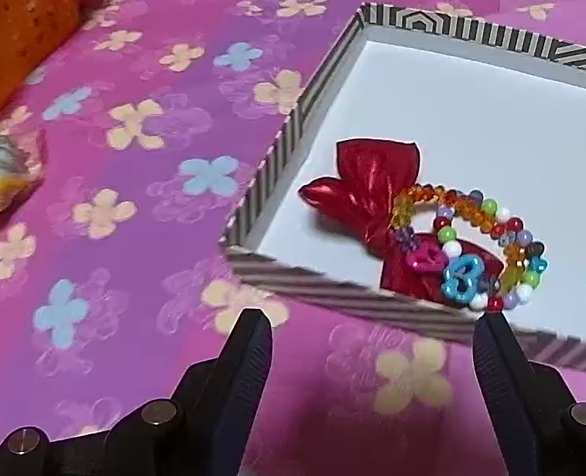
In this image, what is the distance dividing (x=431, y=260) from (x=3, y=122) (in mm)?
378

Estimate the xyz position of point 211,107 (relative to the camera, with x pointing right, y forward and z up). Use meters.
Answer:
(-0.058, 0.318, 0.089)

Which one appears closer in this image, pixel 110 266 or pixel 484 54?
pixel 110 266

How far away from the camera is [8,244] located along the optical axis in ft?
0.94

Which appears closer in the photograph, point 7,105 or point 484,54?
point 484,54

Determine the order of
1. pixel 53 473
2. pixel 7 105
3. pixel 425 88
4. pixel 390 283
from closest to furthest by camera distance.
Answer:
pixel 53 473, pixel 390 283, pixel 425 88, pixel 7 105

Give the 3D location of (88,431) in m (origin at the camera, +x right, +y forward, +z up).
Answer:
(-0.106, 0.212, -0.097)

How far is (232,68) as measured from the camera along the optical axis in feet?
1.17

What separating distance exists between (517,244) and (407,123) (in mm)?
112

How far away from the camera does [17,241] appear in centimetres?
28.5

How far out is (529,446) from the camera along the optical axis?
0.07m

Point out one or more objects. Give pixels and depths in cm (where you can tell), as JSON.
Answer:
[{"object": "beaded bracelet", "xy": [474, 250]}, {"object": "red bow", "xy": [369, 184], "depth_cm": 24.3}, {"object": "pink flowered bedspread", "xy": [160, 68], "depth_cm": 37.2}]

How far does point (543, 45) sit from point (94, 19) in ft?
1.44

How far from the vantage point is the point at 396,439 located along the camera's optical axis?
19.4 cm

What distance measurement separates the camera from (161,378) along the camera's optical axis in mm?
224

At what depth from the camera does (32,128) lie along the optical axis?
34.2cm

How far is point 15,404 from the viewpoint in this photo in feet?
0.73

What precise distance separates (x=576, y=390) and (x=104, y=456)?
0.21m
